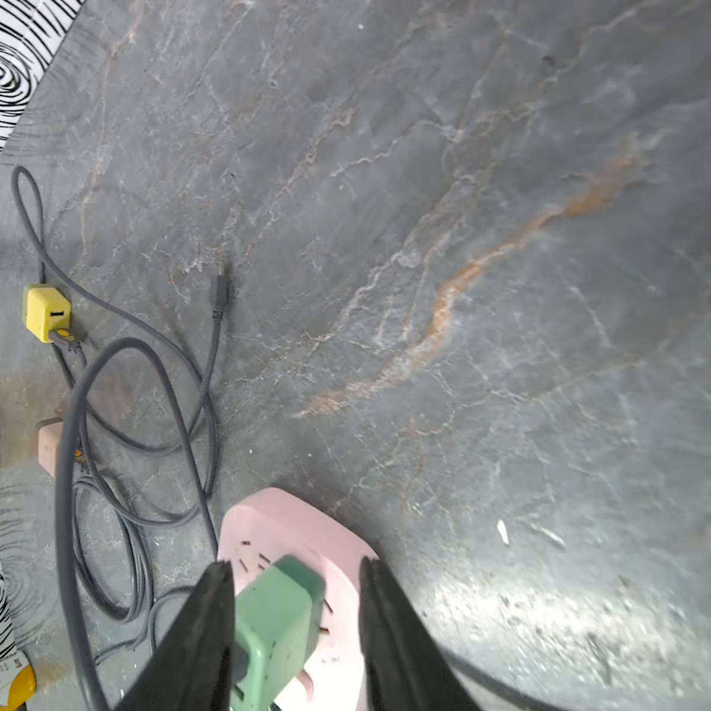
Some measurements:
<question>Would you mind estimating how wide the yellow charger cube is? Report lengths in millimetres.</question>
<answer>44</answer>
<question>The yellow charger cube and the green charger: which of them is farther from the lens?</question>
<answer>yellow charger cube</answer>
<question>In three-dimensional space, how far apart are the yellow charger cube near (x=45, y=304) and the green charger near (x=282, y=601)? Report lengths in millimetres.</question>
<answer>333</answer>
